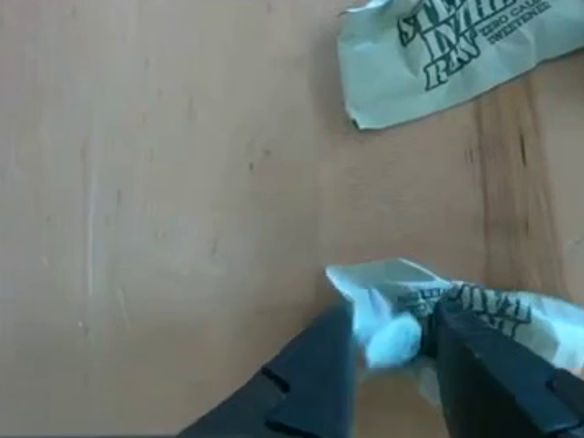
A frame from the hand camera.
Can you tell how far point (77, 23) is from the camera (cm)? 11.5 cm
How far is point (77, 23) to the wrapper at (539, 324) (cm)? 11.0 cm
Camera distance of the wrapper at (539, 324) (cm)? 9.8 cm
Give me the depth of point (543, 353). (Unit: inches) 3.9 in
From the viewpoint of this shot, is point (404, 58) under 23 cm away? yes
